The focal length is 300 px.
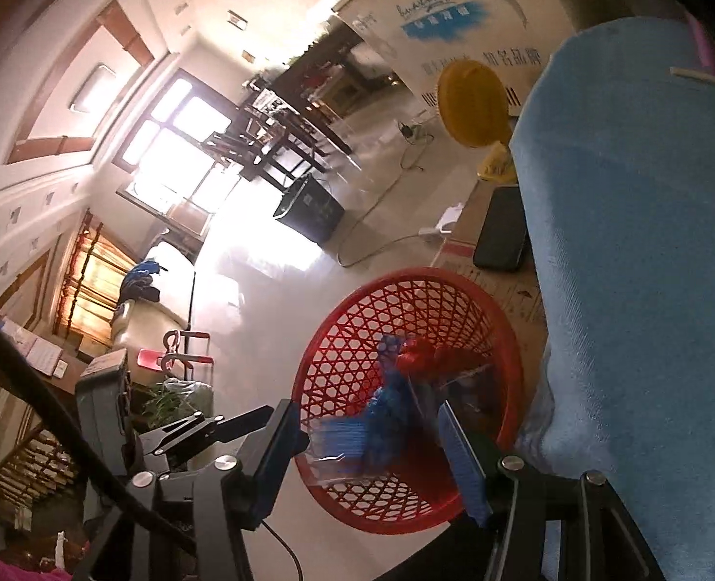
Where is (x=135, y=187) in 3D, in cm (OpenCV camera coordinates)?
(-358.1, -179.3, 366.2)

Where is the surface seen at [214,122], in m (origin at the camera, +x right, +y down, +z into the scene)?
(-2.279, -2.766, 3.874)

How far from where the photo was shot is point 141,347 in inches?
85.22

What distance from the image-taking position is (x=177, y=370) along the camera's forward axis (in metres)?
2.077

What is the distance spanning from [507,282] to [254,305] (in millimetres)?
1831

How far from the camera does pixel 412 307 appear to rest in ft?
0.994

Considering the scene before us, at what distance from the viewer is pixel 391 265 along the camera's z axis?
115.8 cm

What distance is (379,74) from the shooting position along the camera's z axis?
2362 millimetres

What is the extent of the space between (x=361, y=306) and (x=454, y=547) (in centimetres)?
25.6

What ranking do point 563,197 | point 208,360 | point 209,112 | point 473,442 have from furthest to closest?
point 209,112 → point 208,360 → point 563,197 → point 473,442

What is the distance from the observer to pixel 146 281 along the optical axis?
2.633 meters

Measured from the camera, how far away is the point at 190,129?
3766mm

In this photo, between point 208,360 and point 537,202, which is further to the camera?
point 208,360

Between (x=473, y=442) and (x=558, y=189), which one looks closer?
(x=473, y=442)

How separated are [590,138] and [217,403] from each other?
6.870 ft

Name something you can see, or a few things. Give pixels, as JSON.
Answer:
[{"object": "clear blue-printed packet", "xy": [337, 442]}]

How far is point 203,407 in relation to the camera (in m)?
1.682

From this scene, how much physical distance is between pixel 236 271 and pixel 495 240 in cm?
250.9
